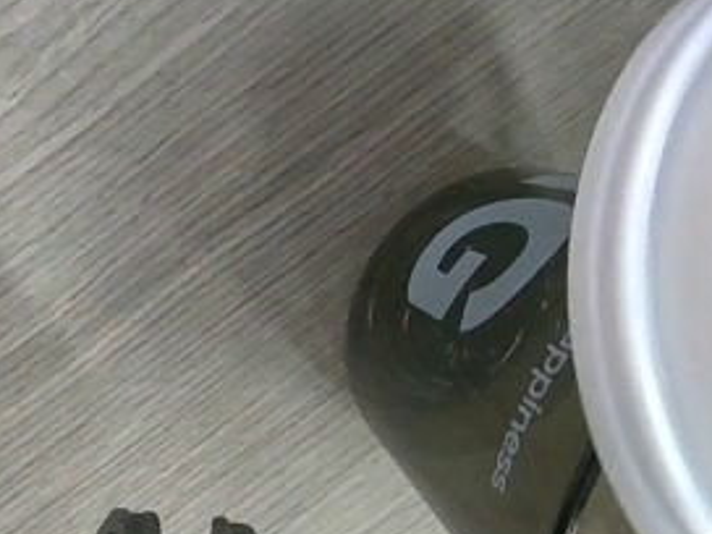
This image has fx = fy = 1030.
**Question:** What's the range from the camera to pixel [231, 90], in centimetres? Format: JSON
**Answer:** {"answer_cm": 19.2}

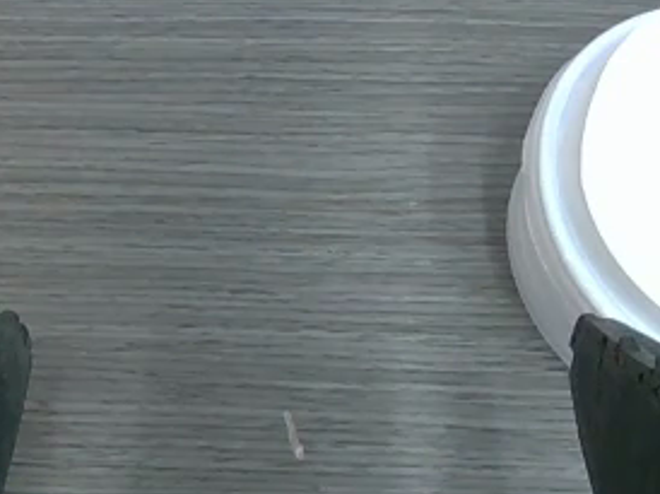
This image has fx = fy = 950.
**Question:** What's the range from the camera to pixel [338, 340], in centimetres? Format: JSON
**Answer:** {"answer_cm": 21.5}

